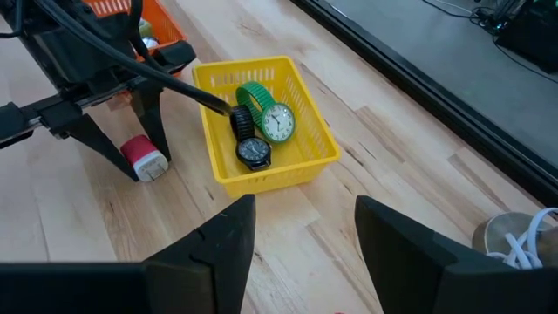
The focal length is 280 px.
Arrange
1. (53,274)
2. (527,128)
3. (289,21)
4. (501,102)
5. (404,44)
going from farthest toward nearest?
(404,44), (501,102), (527,128), (289,21), (53,274)

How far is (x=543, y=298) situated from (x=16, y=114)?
0.930ft

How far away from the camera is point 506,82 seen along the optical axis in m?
1.970

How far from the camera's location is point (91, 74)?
21.8cm

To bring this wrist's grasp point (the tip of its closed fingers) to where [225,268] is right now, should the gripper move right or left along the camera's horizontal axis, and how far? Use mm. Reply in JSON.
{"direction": "left", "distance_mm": 24}

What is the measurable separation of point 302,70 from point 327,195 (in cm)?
20.5

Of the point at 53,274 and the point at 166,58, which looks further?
the point at 166,58

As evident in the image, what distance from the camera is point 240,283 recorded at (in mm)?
83

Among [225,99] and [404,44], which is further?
[404,44]

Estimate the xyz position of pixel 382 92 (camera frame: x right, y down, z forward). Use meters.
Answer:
(0.145, -0.094, 0.400)

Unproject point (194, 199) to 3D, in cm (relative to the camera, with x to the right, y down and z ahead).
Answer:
(-8.3, 3.9, 27.7)

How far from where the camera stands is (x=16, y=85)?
33.8 centimetres

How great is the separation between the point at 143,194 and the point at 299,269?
0.164 meters

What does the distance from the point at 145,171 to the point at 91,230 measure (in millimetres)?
68

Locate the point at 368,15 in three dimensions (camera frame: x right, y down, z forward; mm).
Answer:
(737, -1198, 2352)

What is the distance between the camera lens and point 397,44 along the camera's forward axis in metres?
2.148

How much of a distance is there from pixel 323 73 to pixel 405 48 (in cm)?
205.7

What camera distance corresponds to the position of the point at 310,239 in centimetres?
26.6

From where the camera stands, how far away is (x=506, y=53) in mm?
2189

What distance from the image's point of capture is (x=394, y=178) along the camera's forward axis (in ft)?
1.040

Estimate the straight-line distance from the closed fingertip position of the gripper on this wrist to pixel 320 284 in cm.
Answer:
16.3

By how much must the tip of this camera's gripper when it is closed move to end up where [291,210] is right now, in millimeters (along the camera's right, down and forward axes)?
(1, 32, 172)

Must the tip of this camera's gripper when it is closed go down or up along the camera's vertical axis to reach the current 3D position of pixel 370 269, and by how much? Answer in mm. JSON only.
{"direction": "down", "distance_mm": 17}

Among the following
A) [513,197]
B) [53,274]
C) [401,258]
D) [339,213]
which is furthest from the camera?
[513,197]

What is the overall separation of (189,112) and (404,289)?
31.7cm

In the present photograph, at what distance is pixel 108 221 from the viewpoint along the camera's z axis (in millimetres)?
255
